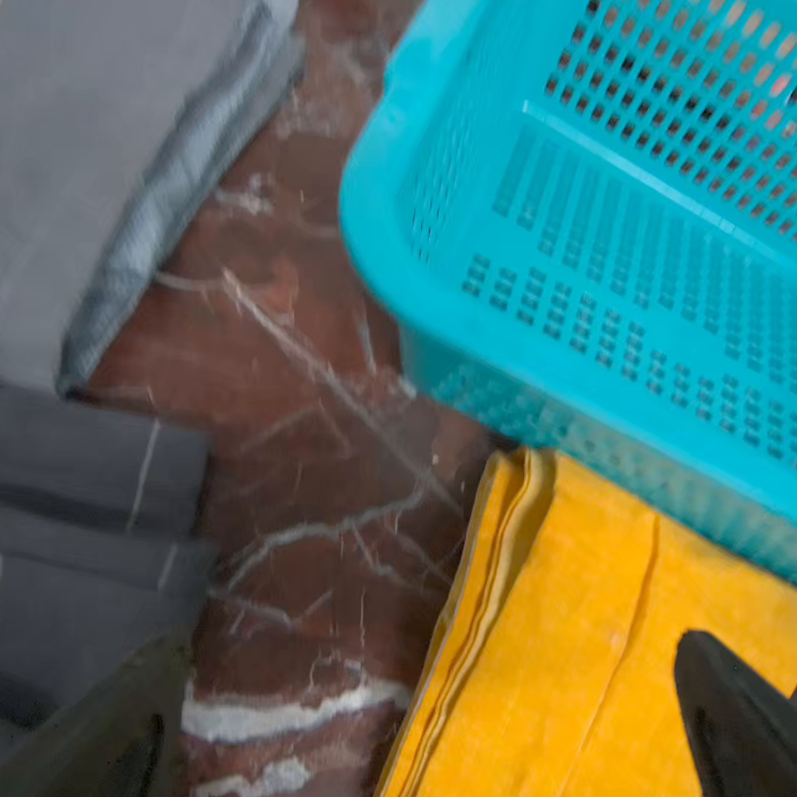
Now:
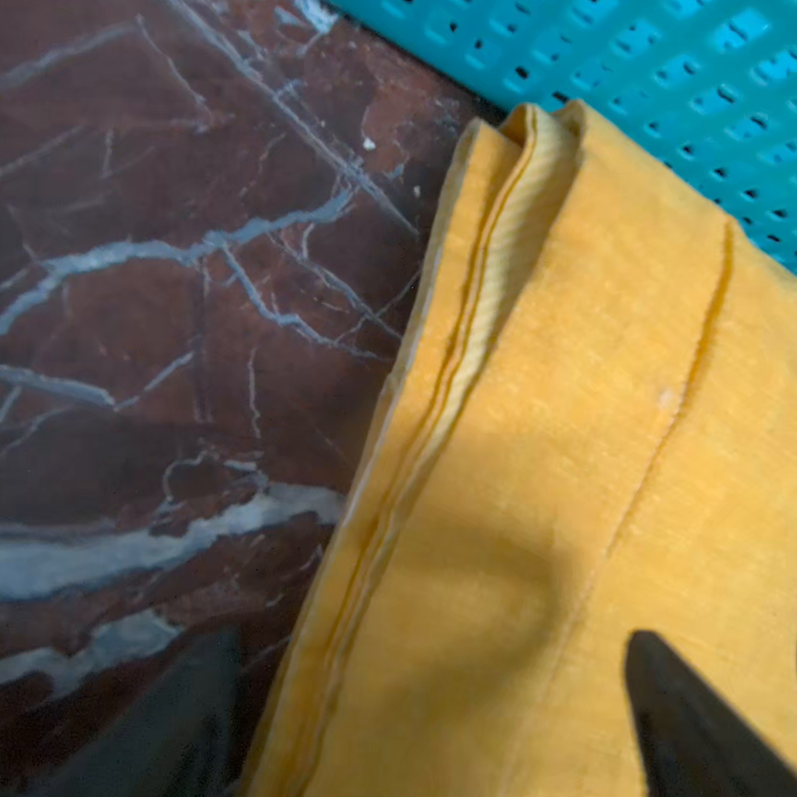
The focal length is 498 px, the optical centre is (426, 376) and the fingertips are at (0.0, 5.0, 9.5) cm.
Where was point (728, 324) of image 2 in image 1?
[657, 589]
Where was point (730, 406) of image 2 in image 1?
[663, 646]
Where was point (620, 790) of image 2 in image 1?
out of view
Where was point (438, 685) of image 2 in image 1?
out of view
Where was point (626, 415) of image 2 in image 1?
[589, 650]
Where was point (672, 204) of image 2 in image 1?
[614, 512]
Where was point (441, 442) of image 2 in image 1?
[472, 662]
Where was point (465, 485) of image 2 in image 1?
[487, 692]
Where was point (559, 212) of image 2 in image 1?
[541, 525]
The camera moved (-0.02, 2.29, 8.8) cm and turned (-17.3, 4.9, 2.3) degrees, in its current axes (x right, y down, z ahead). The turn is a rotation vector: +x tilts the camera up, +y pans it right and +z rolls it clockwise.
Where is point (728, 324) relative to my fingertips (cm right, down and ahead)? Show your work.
Match in image 1: (657, 589)
Lens distortion: small
Without the rotation = (657, 589) rotated by (17.3, -4.9, -2.3) degrees = (597, 416)
Parallax in x = 597 - 728 = -131 px
Pixels from centre = 597 - 426 = 171 px
Depth = (focal length * move right - pixels from centre * move ahead) / parallax = (498 * (-0.02) - 171 * 8.8) / (-131) = (-9.96 - 1504.8) / (-131) = -1514.76 / (-131) = 11.6 cm
Right of the camera = (x - centre x) * depth / focal length = (728 - 426) * 11.6 / 498 = 7.0 cm
Down from the camera = (y - centre y) * depth / focal length = (324 - 376) * 11.6 / 498 = -1.2 cm
Offset = (right, down, depth) - fingertips = (7.0, -1.2, 11.6) - (0.0, 5.0, 9.5) = (7.0, -6.2, 2.1) cm
Would the fingertips close on that exact spot? no
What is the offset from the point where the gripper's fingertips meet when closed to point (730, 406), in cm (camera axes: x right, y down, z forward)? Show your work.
Match in image 1: (663, 646)
Lens distortion: small
Without the rotation = (663, 646) rotated by (17.3, -4.9, -2.3) degrees = (598, 461)
Parallax in x = 598 - 730 = -132 px
Pixels from centre = 598 - 426 = 172 px
Depth = (focal length * move right - pixels from centre * move ahead) / parallax = (498 * (-0.02) - 172 * 8.8) / (-132) = (-9.96 - 1513.6) / (-132) = -1523.56 / (-132) = 11.5 cm
Right of the camera = (x - centre x) * depth / focal length = (730 - 426) * 11.5 / 498 = 7.0 cm
Down from the camera = (y - centre y) * depth / focal length = (406 - 376) * 11.5 / 498 = 0.7 cm
Offset = (right, down, depth) - fingertips = (7.0, 0.7, 11.5) - (0.0, 5.0, 9.5) = (7.0, -4.3, 2.0) cm
Would the fingertips close on that exact spot? no
